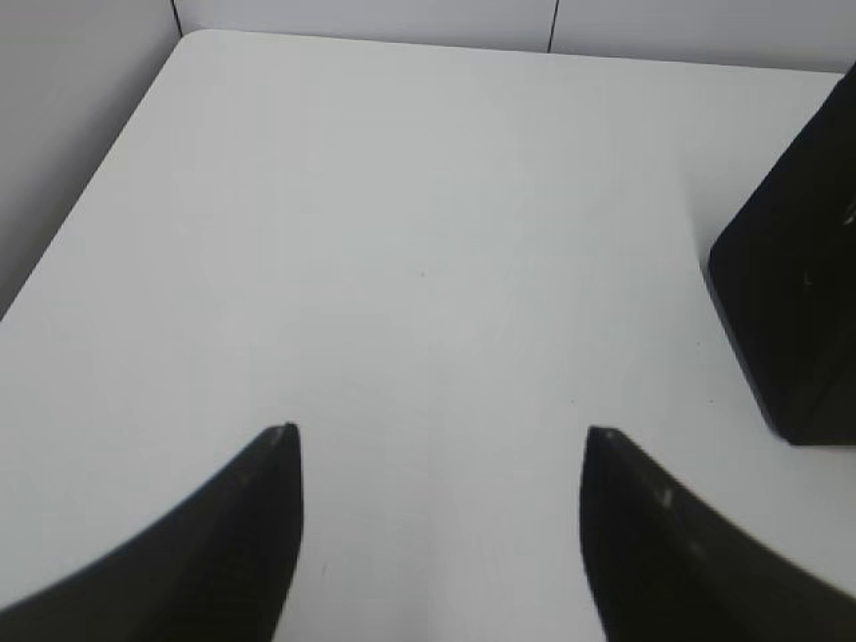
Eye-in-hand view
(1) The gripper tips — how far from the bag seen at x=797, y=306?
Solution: 311 mm
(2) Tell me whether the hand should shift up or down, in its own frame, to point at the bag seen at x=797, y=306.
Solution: down
